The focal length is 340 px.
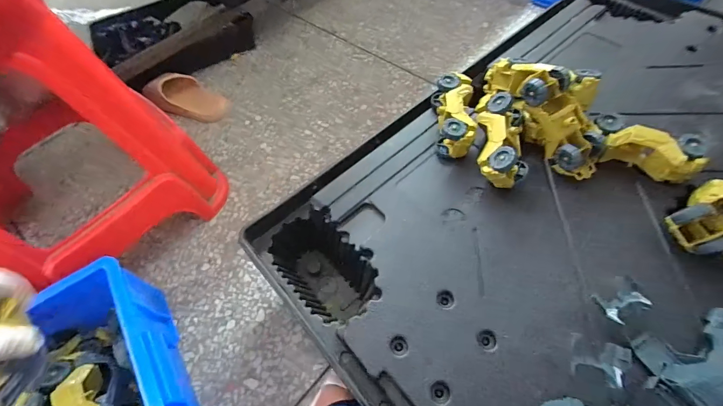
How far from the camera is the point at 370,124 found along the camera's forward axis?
2.641ft

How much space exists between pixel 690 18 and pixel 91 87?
1.12 meters

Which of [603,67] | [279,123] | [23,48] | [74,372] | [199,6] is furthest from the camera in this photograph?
[199,6]

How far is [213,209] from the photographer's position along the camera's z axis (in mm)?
707

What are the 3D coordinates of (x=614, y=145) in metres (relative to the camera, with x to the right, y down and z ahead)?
(0.377, -0.086, 0.499)

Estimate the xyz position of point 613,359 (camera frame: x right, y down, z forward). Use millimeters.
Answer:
(265, 164, 352)

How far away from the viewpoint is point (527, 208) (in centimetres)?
50.4

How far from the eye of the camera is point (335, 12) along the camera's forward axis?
3.410ft

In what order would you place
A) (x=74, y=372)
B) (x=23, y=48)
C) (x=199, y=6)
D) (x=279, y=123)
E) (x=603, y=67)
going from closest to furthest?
1. (x=23, y=48)
2. (x=74, y=372)
3. (x=603, y=67)
4. (x=279, y=123)
5. (x=199, y=6)

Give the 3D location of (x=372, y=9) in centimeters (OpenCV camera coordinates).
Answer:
(3.4, -60.2, 104.4)

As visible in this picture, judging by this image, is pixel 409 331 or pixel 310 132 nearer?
pixel 409 331

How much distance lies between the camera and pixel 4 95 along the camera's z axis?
0.64 m

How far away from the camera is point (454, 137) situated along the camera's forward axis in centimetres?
53.9

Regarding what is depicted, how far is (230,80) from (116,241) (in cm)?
54.5

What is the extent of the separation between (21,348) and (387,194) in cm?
45.0

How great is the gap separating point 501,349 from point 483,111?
14.48 inches

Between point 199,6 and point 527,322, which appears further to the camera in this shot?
point 199,6

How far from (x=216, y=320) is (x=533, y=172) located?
1.960 feet

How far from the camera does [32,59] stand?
0.41m

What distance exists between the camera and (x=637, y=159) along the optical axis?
527 mm

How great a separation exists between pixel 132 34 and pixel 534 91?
986 mm

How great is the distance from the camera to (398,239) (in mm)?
508

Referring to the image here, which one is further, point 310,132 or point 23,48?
point 310,132
